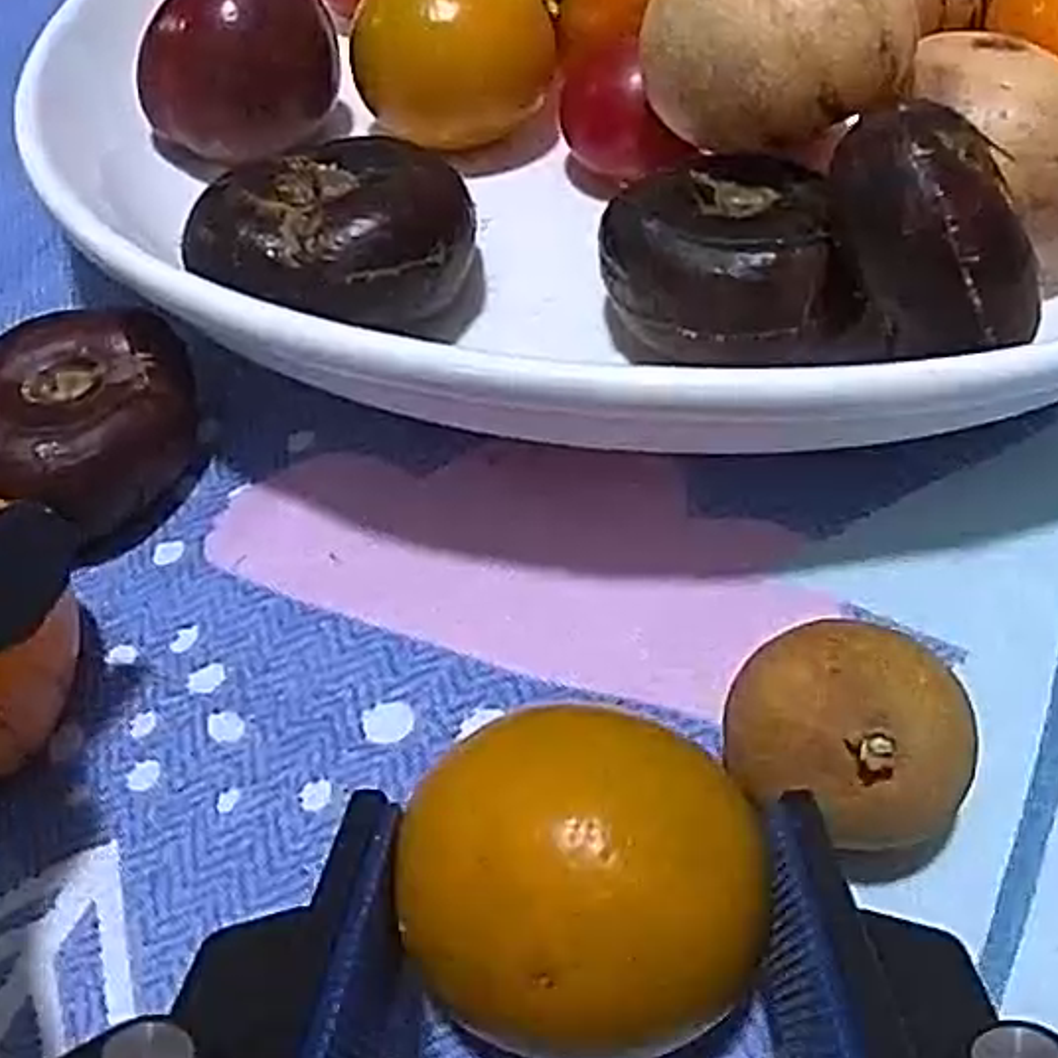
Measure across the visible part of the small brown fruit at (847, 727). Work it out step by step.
Actual span ~ 2.8 cm
Edge pixels: (740, 669), (966, 791)
Apparent span = sqrt((966 - 740)**2 + (791 - 669)**2) = 257 px
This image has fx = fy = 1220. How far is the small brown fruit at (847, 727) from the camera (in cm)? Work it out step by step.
Distance = focal length * actual span / apparent span = 1220 * 2.8 / 257 = 13.3 cm
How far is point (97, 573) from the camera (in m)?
0.170
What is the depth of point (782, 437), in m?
0.148
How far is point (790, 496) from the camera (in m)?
0.175
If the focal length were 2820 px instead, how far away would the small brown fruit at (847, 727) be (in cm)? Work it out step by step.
Distance = focal length * actual span / apparent span = 2820 * 2.8 / 257 = 30.7 cm
